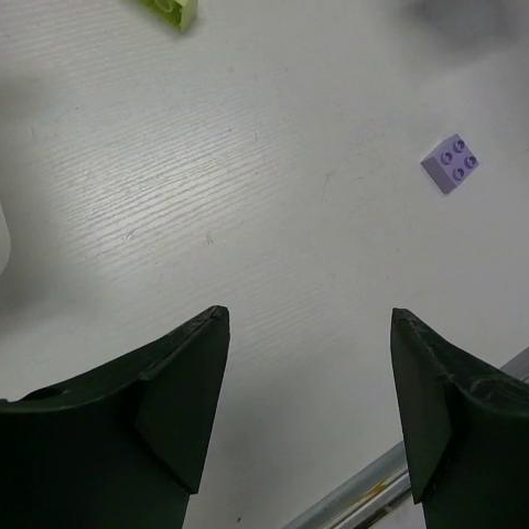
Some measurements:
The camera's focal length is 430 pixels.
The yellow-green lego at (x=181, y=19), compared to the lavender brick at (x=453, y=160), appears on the left side in the image.
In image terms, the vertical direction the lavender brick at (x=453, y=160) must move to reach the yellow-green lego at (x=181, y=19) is up.
